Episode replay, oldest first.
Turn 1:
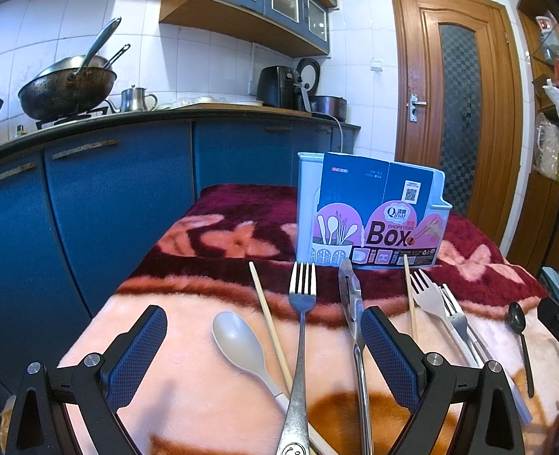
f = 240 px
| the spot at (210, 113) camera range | 57.4cm |
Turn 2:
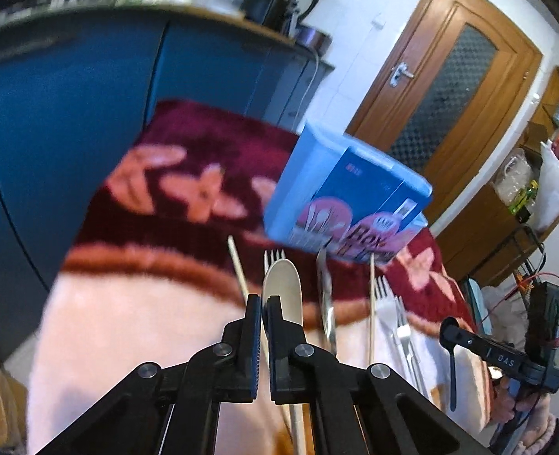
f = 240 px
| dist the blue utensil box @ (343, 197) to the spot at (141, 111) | 49.8cm |
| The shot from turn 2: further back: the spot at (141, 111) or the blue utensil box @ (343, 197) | The spot at (141, 111) |
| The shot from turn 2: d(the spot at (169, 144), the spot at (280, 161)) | 17.1cm |
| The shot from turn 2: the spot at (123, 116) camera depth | 40.6cm |
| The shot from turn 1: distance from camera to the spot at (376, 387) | 12.2cm |
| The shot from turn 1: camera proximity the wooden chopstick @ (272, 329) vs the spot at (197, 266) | The wooden chopstick @ (272, 329) |
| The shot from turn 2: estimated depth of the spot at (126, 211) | 19.4cm |
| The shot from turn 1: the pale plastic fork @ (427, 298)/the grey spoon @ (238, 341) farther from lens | The pale plastic fork |
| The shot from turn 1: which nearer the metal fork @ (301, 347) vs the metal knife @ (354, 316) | The metal fork |
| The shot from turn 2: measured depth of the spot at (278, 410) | 13.3cm |
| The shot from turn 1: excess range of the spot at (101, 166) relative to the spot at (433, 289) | 20.1cm |
